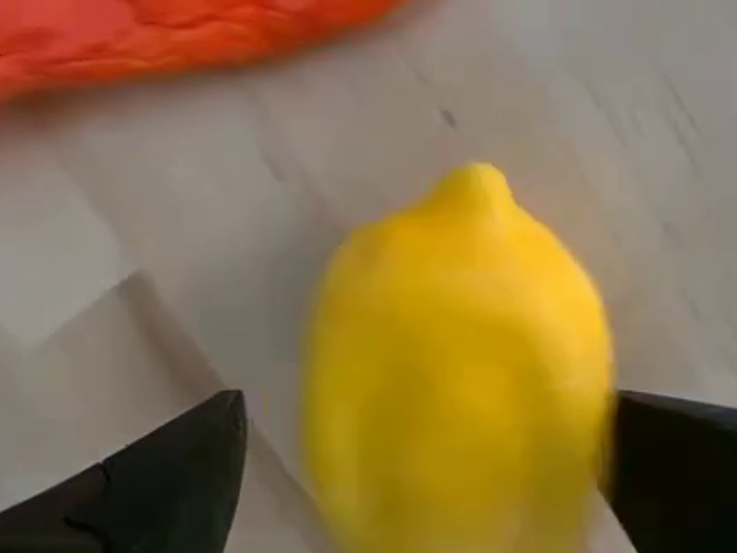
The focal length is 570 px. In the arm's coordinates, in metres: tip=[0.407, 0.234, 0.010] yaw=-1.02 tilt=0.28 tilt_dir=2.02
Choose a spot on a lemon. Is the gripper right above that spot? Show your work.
Lemon: pixel (457, 377)
Going straight down, the gripper lands at: (418, 410)
Offset right in the picture: about 0.008 m
Offset up in the picture: about 0.013 m
Picture right, in the arm's axes = (cos(yaw), sin(yaw)) = (cos(-1.02), sin(-1.02)) = (0.523, -0.852)
Picture up, in the arm's axes = (-sin(yaw), cos(yaw)) = (0.852, 0.523)
Move = offset right * picture right + offset up * picture up = 0.008 * (0.523, -0.852) + 0.013 * (0.852, 0.523) = (0.015, 0.000) m
New position = tip + move = (0.407, 0.234) + (0.015, 0.000) = (0.422, 0.234) m
Distance to move = sqrt(0.015^2 + 0.000^2) = 0.015 m
Lined up (within 0.02 m)? 0.015 < 0.02, so yes
